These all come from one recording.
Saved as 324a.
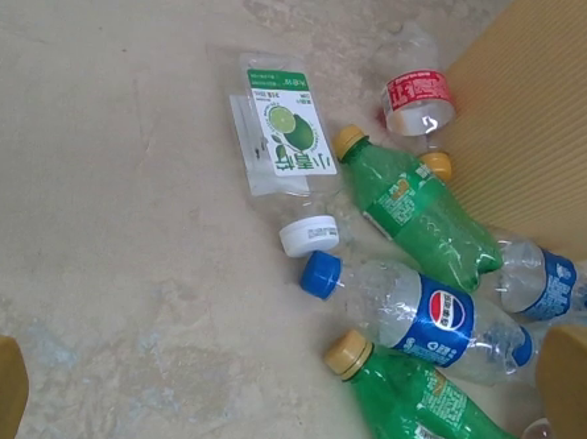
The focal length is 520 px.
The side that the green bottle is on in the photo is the right.
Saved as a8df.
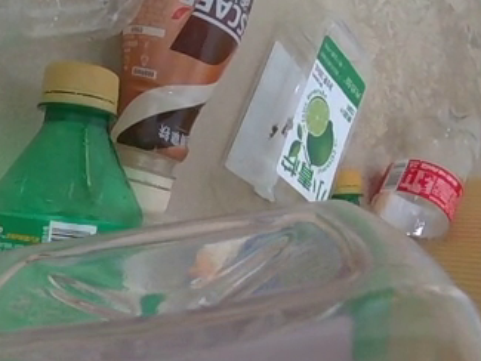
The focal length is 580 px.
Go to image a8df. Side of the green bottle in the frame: left.
